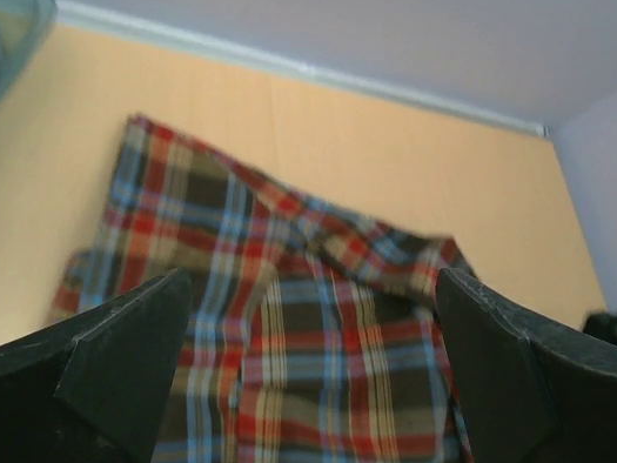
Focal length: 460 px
the surface at (387, 378) distance from viewpoint: 480mm
estimated depth of the surface at (297, 376): 461mm
the surface at (496, 47) z distance from camera: 648mm
nearer the camera, the surface at (585, 85) or the surface at (229, 127): the surface at (229, 127)
